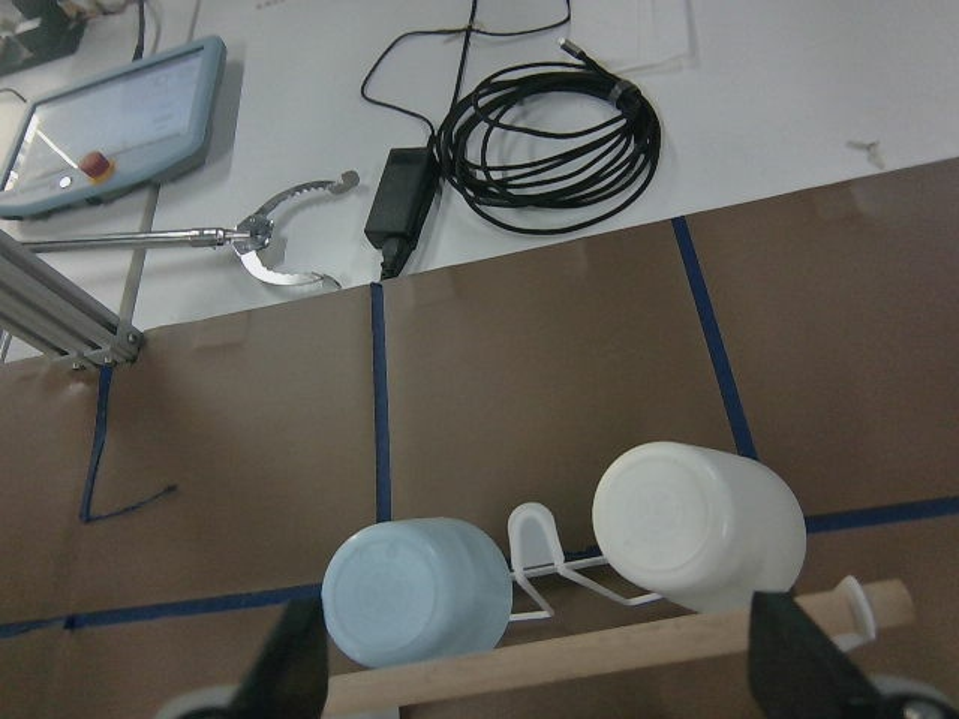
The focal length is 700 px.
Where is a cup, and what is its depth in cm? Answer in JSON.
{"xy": [700, 525], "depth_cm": 26.2}
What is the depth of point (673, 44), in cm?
70.0
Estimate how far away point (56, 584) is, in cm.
50.6
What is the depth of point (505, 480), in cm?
45.6
